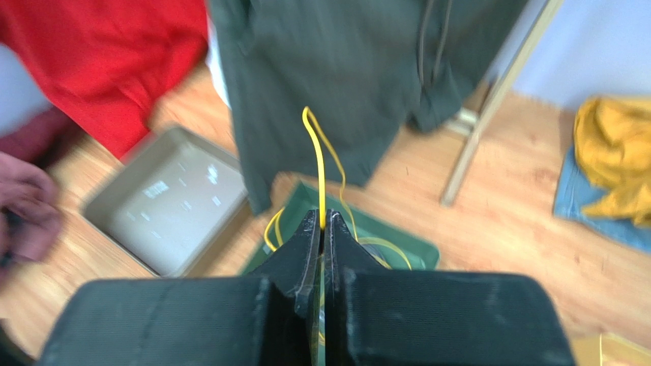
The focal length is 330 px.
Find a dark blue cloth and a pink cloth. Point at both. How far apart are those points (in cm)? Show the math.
Dark blue cloth: pixel (577, 193), depth ≈ 46.2 cm
Pink cloth: pixel (28, 187), depth ≈ 47.1 cm
Difference across the image ≈ 79.0 cm
Depth difference = 47.1 − 46.2 = 0.9 cm
Total distance = √(difference across the image² + depth difference²) = √(79.0² + 0.9²) = 79.0 cm
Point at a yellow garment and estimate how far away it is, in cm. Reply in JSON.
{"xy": [613, 120], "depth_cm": 44.1}
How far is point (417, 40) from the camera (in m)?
0.377
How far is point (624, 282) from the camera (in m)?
0.410
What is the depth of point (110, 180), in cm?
46.0
